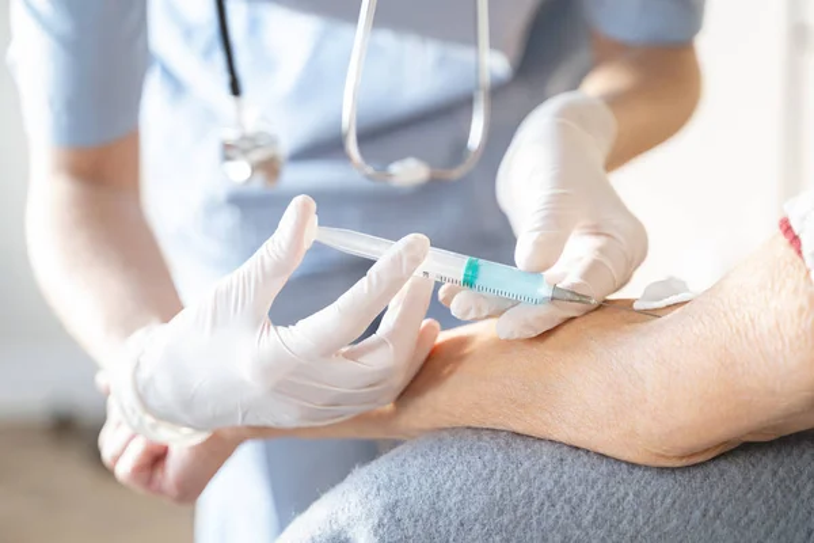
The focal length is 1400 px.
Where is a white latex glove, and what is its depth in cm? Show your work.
Location: (282, 360)
Edges: (114, 392), (429, 300)
Size in pixels = √((429 - 114)² + (392 - 300)²) = 328 px
True size ≈ 17.6 cm
Distance from the camera = focal length · true size / size in pixels = 1400 · 17.6 / 328 = 75.1 cm
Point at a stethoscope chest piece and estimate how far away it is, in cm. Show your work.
Location: (251, 158)
Edges: (221, 148), (281, 166)
Size in pixels = √((281 - 221)² + (166 - 148)²) = 63 px
True size ≈ 4.2 cm
Distance from the camera = focal length · true size / size in pixels = 1400 · 4.2 / 63 = 93.3 cm
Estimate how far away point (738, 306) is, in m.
0.64
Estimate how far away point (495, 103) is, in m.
1.03
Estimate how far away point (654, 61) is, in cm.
104.2
